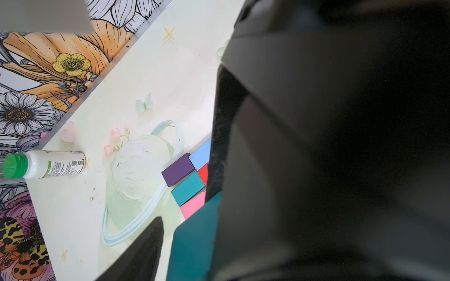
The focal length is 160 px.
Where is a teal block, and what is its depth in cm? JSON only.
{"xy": [191, 185], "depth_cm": 27.2}
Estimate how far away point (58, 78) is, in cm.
34.9
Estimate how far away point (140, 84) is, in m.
0.35
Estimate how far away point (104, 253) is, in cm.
32.9
